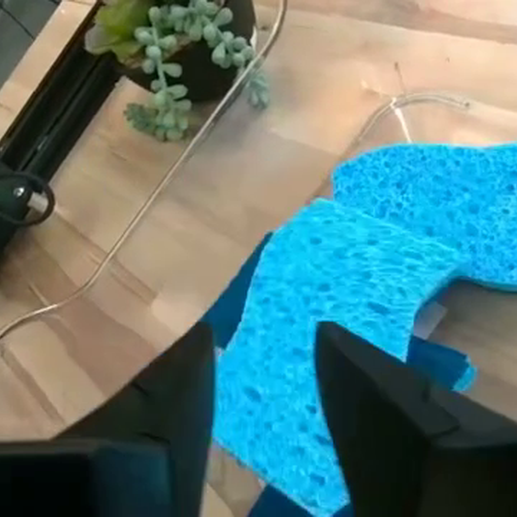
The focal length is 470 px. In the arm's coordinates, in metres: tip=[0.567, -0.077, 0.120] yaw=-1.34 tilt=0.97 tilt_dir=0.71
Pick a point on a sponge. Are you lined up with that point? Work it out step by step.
Sponge: pixel (507, 200)
Going straight down, the gripper lands at: (407, 407)
Gap right in the picture ~ 0.056 m
Gap up in the picture ~ 0.072 m
Picture right, in the arm's axes = (cos(yaw), sin(yaw)) = (cos(-1.34), sin(-1.34)) = (0.229, -0.973)
Picture up, in the arm's axes = (-sin(yaw), cos(yaw)) = (0.973, 0.229)
Move = gap right * picture right + gap up * picture up = 0.056 * (0.229, -0.973) + 0.072 * (0.973, 0.229) = (0.083, -0.038) m
Target = tip + move = (0.567, -0.077) + (0.083, -0.038) = (0.650, -0.115) m
Length of the move = sqrt(0.083**2 + (-0.038)**2) = 0.091 m
Lined up (within 0.02 m)? 0.091 >= 0.02, so no
